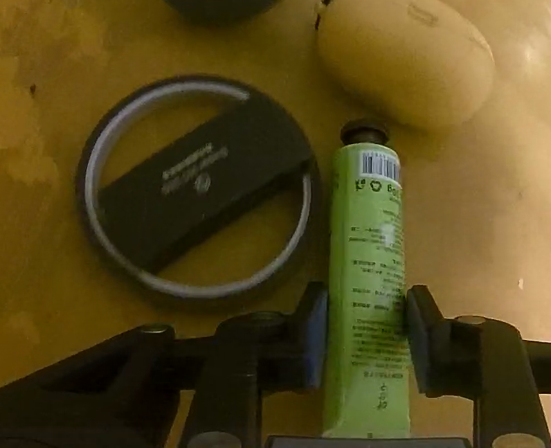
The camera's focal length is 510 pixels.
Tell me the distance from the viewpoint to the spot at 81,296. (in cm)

17.3 centimeters, roughly.

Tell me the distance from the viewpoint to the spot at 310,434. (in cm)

15.5 centimeters or so.

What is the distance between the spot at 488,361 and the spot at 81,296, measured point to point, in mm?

Best guess: 139 millimeters.

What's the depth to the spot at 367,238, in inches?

5.8 inches, roughly.

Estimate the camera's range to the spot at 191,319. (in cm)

Its depth is about 17.1 centimeters.

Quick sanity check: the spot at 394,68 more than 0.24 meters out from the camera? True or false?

false

